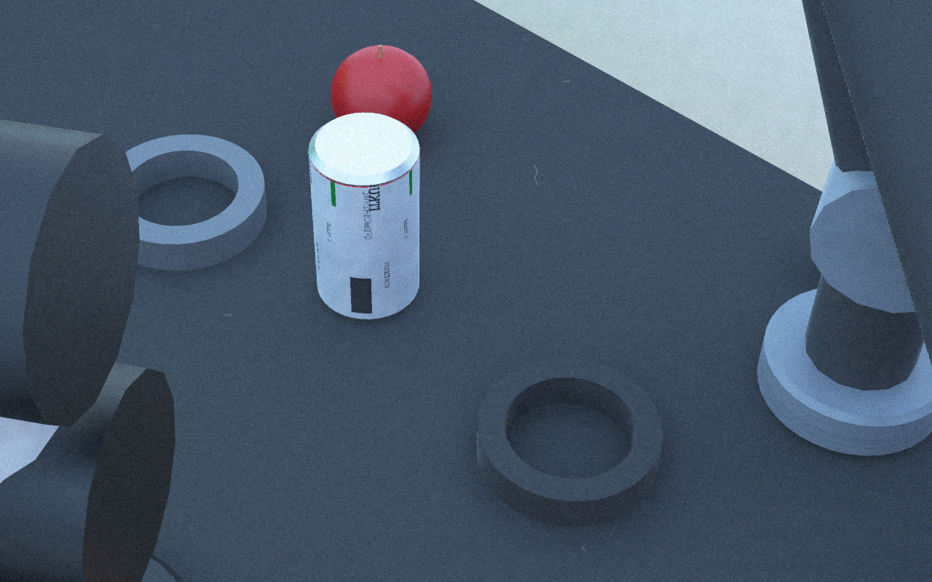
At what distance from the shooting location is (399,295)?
3.184 feet

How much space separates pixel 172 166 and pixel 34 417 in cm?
53.6

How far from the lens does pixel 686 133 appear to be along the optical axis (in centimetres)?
111.9

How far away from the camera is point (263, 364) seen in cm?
95.3

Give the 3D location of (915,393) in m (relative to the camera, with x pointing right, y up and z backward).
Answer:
(0.263, -0.060, -0.902)

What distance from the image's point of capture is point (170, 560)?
850mm

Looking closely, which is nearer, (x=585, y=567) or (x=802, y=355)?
(x=585, y=567)

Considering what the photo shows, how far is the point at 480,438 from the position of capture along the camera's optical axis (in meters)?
0.885

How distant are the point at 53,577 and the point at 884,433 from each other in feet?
1.620

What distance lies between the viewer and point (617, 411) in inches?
36.17

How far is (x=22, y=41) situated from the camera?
3.866 feet

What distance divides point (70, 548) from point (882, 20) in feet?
1.373

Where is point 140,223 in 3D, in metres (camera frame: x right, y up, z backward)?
(-0.212, 0.044, -1.004)

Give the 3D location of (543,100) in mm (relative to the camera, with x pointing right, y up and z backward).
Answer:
(58, 142, -1143)

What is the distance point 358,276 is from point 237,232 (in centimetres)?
10.7

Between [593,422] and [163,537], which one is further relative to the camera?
[593,422]

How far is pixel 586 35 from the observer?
1683 millimetres

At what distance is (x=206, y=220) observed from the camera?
1043mm

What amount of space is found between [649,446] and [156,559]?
283mm

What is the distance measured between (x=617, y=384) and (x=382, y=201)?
0.176 metres

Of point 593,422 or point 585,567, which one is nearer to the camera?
point 585,567
